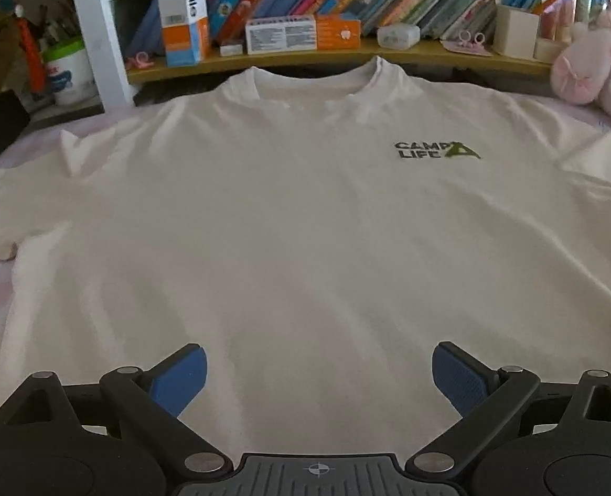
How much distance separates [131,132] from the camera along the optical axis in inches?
15.57

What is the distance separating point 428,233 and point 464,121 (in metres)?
0.189

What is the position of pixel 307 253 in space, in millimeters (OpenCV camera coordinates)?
(1, 3, 250)

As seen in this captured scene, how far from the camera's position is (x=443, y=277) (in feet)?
0.747

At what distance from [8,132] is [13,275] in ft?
1.252

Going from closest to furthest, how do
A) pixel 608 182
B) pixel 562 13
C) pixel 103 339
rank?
1. pixel 103 339
2. pixel 608 182
3. pixel 562 13

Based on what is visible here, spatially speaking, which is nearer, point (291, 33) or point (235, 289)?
point (235, 289)

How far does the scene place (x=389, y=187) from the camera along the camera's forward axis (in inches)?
11.64

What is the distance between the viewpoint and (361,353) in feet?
0.641

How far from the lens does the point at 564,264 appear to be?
221 millimetres

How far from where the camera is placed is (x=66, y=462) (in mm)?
52

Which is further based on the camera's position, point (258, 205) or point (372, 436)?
point (258, 205)

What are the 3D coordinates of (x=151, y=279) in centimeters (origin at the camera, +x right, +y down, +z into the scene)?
(-10.0, 2.0, 24.1)

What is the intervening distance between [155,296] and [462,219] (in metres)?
0.215

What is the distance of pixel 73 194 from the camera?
32.5cm

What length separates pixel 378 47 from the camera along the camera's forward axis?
462 millimetres

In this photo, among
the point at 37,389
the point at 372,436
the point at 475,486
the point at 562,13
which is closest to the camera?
the point at 475,486

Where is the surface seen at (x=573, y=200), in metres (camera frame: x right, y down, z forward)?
(0.225, -0.041, 0.273)

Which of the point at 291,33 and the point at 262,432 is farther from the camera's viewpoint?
the point at 291,33

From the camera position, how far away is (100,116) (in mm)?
458

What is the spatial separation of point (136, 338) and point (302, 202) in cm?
15.1

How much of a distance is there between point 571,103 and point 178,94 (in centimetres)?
56.4

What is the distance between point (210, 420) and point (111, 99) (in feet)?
1.502
